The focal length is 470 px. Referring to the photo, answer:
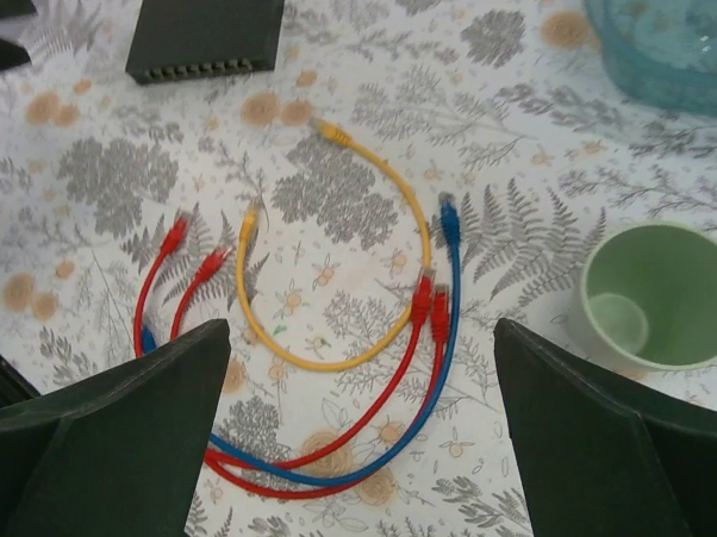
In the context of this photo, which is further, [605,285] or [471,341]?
[471,341]

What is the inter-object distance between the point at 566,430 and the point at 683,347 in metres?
0.202

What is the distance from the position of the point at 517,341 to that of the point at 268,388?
0.940 feet

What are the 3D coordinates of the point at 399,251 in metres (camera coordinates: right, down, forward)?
(0.034, -0.014, 0.383)

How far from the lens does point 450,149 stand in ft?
1.307

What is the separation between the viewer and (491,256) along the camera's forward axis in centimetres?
36.4

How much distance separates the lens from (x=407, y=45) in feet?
1.442

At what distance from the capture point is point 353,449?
13.67 inches

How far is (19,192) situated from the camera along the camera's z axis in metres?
0.509

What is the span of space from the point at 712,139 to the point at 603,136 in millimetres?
77

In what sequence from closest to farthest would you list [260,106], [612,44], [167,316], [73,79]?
1. [612,44]
2. [167,316]
3. [260,106]
4. [73,79]

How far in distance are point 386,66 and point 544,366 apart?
1.297 ft

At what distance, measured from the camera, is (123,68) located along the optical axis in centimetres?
52.5

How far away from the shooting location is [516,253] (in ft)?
1.180

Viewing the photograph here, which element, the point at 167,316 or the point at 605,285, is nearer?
the point at 605,285

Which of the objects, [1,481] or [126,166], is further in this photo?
[126,166]

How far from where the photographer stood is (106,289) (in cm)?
44.3

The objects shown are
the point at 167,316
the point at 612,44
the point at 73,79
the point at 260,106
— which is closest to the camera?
the point at 612,44

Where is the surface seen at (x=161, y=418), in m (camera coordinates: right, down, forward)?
(-0.043, 0.033, 0.101)

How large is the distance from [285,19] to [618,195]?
368mm

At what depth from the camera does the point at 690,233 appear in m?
0.237

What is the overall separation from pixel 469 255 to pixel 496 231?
28mm

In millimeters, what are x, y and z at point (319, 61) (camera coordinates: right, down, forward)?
(-38, -203, 459)
